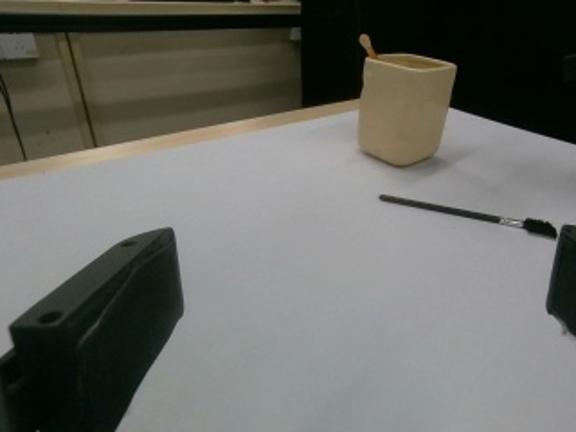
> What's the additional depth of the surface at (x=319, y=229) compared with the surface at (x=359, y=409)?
5.5 in
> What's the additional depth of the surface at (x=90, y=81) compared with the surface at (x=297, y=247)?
41.6 in
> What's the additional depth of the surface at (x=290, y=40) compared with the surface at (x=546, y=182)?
52.6 in
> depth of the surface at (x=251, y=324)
9.5 in
